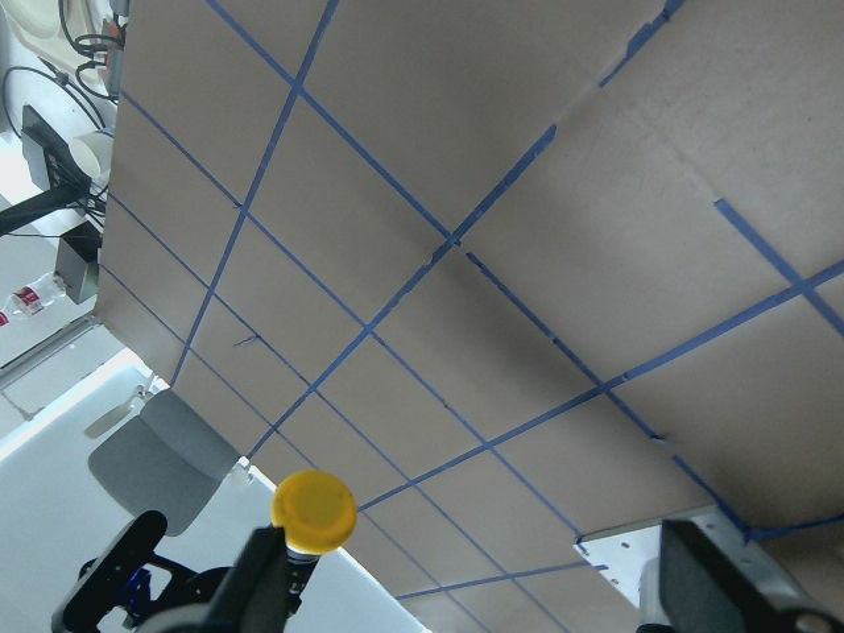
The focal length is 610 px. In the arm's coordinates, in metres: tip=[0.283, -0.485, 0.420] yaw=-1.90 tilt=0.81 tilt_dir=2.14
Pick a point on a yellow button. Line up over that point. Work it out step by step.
Yellow button: pixel (314, 508)
Spot straight below the gripper: (762, 73)
Offset right in the image ≈ -0.120 m
Offset up in the image ≈ -0.148 m
Image right, in the arm's axes = (cos(yaw), sin(yaw)) = (cos(-1.90), sin(-1.90)) = (-0.323, -0.946)
Image up, in the arm's axes = (-sin(yaw), cos(yaw)) = (0.946, -0.323)
Move = offset right * image right + offset up * image up = -0.120 * (-0.323, -0.946) + (-0.148) * (0.946, -0.323) = (-0.101, 0.161) m
New position = tip + move = (0.283, -0.485) + (-0.101, 0.161) = (0.182, -0.324) m
Length of the move = sqrt((-0.101)^2 + 0.161^2) = 0.190 m
Lined up to begin with (within 0.02 m)? 0.190 >= 0.02, so no
